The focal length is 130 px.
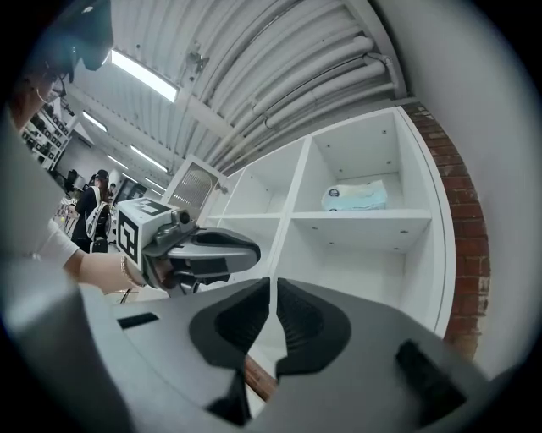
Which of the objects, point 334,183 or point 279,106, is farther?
point 279,106

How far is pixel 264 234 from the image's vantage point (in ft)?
2.016

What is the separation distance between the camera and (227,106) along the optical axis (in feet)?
4.171

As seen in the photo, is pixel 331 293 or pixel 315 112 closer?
pixel 331 293

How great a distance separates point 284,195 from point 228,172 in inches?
64.72

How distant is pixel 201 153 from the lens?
7.810 feet

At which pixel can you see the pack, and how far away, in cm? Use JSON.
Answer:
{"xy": [354, 196], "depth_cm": 23.3}

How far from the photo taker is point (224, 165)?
6.021 ft

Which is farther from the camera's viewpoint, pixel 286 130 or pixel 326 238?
pixel 286 130

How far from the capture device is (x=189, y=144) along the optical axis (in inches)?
85.06

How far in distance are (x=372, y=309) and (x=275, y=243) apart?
244 millimetres

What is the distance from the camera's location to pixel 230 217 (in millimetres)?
514

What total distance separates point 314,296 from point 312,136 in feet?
1.505

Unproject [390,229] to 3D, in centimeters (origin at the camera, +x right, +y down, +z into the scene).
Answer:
(20.4, 2.4, 17.4)

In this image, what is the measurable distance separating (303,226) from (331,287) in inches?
9.55

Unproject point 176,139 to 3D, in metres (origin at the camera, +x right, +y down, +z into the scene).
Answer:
(-2.050, -1.609, 2.086)

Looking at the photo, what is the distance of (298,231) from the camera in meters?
0.308

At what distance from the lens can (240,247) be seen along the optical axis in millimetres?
143
